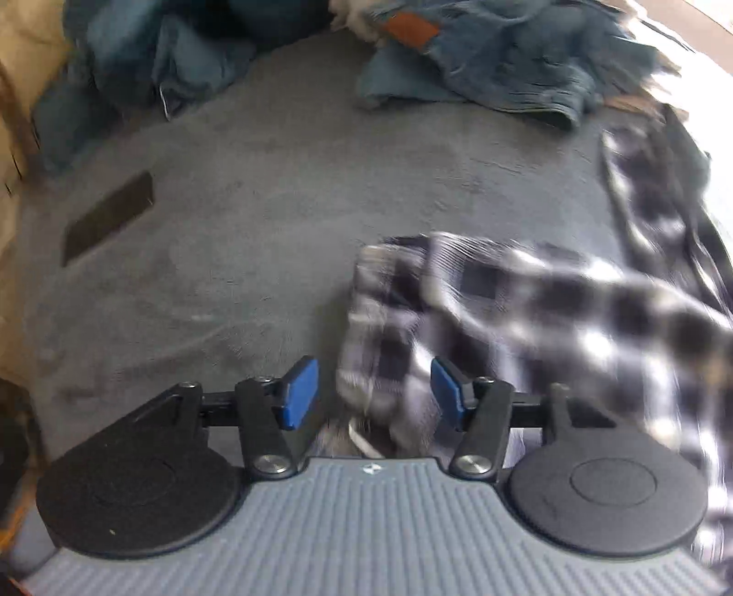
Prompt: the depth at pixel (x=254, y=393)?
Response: 8.7 cm

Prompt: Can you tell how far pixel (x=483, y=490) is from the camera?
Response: 4.8 cm

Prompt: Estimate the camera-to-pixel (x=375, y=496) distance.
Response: 4.8 cm

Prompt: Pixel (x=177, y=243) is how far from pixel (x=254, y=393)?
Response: 26.2 cm

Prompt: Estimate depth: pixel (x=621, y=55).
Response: 28.6 cm

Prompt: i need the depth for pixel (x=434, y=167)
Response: 29.7 cm

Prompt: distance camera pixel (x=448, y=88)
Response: 33.6 cm

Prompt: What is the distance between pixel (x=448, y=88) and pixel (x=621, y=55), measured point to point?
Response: 27.0 cm

